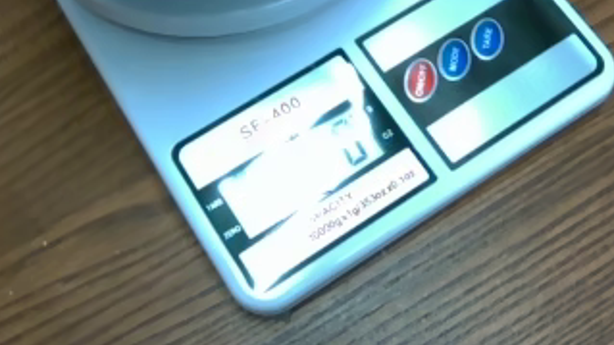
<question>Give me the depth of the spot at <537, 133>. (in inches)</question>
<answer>8.1</answer>
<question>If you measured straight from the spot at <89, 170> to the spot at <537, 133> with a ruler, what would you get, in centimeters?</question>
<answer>15.6</answer>
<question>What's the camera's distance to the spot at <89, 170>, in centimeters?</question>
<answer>22.6</answer>
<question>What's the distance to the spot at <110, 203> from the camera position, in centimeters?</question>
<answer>22.0</answer>
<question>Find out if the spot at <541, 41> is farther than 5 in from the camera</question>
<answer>Yes</answer>
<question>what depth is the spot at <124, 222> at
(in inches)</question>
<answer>8.6</answer>
